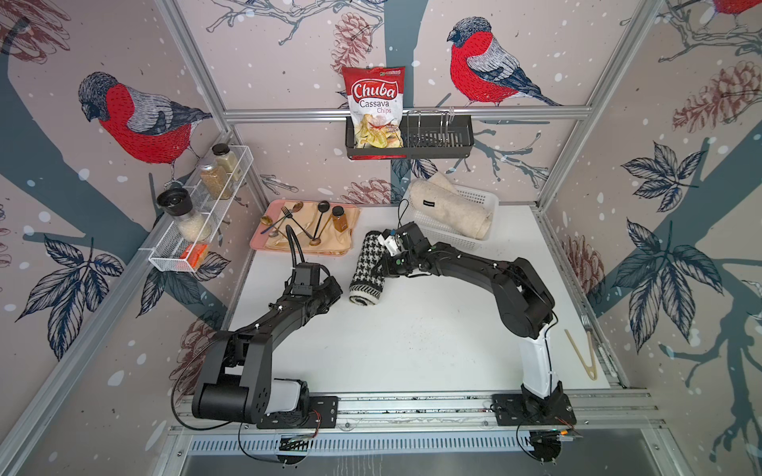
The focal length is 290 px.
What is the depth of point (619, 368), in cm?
86.0
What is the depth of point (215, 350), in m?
0.448
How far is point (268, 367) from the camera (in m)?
0.460
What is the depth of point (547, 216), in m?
1.251
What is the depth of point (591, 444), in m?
0.711
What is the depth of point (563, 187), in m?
1.155
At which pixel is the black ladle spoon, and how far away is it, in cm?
(324, 206), 121.6 cm
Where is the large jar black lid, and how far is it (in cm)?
(176, 202), 64.7 cm
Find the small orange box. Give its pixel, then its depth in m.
(194, 254), 0.669 m
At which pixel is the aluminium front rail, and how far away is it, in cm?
(399, 413), 75.8 cm
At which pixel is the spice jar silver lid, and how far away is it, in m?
(215, 179), 0.763 m
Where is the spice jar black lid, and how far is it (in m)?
(224, 158), 0.821 m
